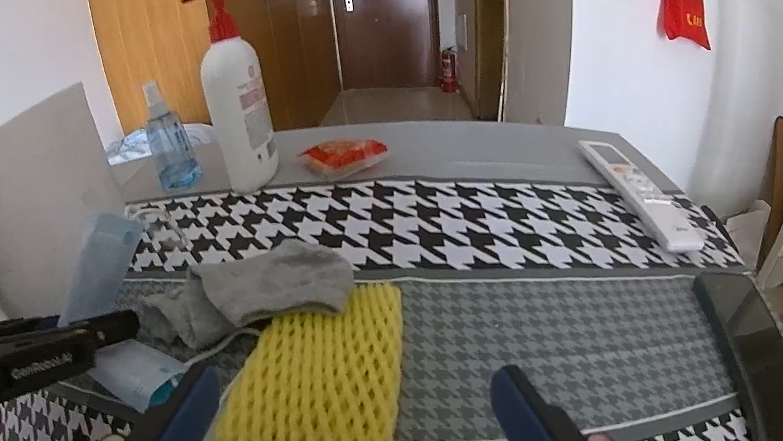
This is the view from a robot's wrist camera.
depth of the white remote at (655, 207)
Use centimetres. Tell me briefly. About 22.7 centimetres.
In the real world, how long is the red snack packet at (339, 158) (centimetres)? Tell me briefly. 7.2 centimetres end to end.
